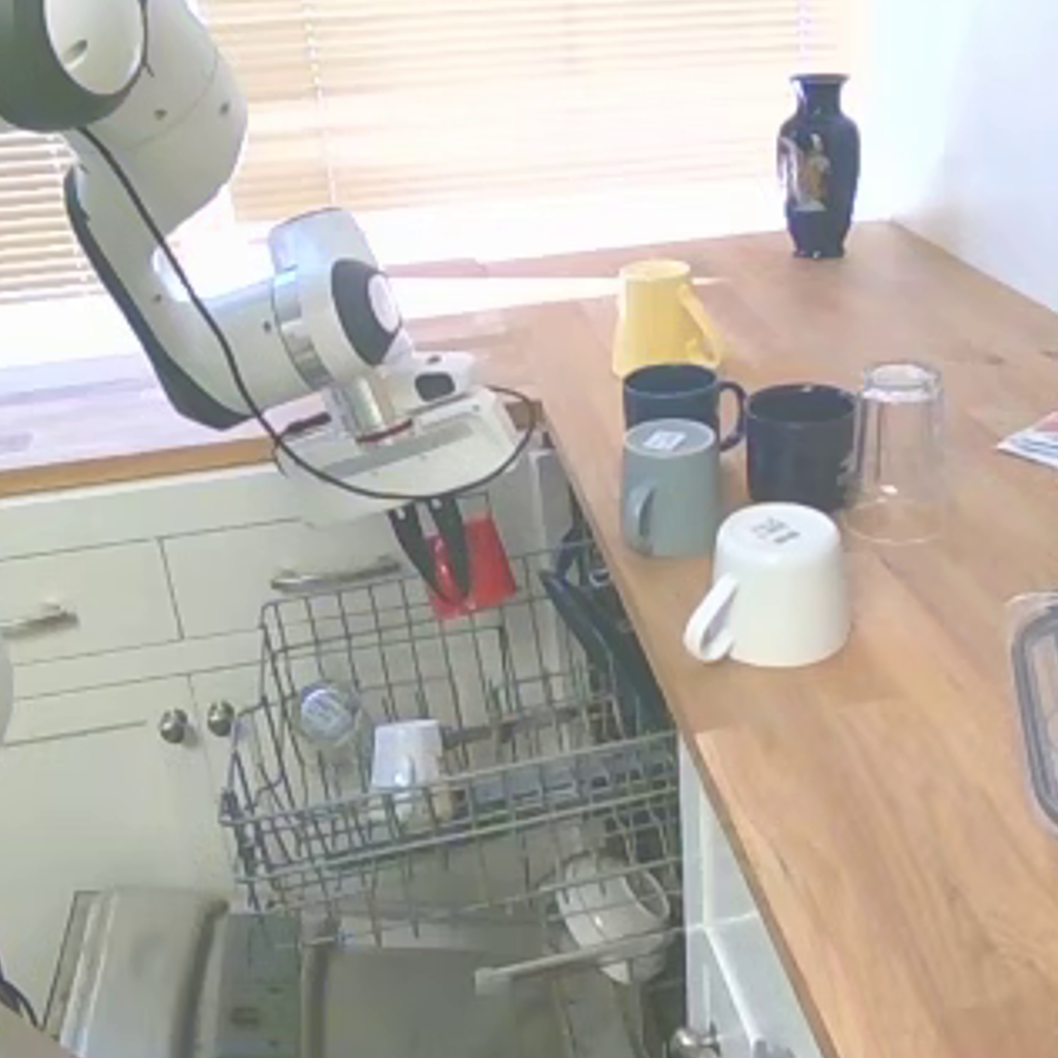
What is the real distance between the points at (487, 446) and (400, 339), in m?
0.12
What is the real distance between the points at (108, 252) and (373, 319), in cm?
19.7
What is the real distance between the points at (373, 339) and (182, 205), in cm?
20.0
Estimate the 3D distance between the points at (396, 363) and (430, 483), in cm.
10.9
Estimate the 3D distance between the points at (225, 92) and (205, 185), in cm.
6.0
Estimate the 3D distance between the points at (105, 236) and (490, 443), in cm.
36.7
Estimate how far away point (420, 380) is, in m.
1.08
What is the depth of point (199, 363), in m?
0.97
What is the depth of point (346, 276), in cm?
98.1
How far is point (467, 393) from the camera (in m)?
1.09
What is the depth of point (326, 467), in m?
1.13
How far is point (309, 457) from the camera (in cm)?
112.2
